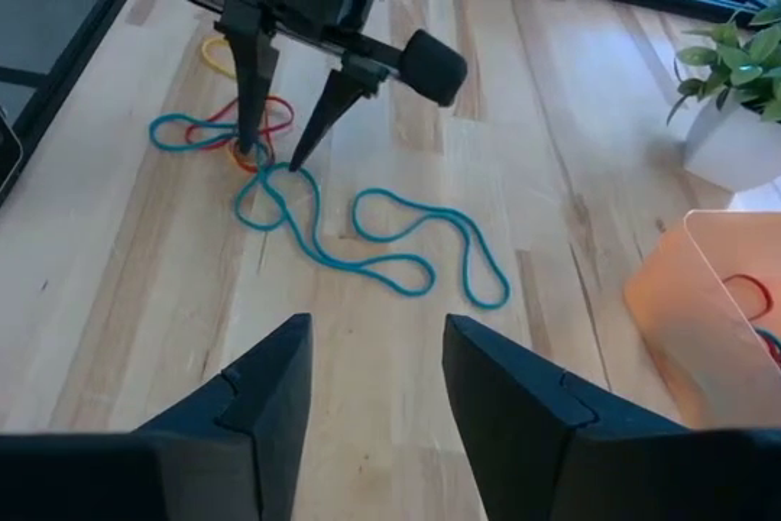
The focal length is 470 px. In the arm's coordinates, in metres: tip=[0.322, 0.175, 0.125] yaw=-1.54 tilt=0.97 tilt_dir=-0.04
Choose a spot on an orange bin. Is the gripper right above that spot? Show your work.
Orange bin: pixel (722, 374)
Going straight down, the gripper lands at: (331, 464)
Error right in the image ≈ 0.200 m
Error up in the image ≈ 0.043 m
Image right, in the arm's axes = (cos(yaw), sin(yaw)) = (cos(-1.54), sin(-1.54)) = (0.031, -1.000)
Image up, in the arm's axes = (-sin(yaw), cos(yaw)) = (1.000, 0.031)
Move = error right × image right + error up × image up = 0.200 × (0.031, -1.000) + 0.043 × (1.000, 0.031) = (0.049, -0.199) m
Target = tip + move = (0.322, 0.175) + (0.049, -0.199) = (0.371, -0.024) m
Distance to move = √(0.049² + (-0.199)²) = 0.205 m
Lined up (within 0.02 m)? 0.205 ≥ 0.02, so no
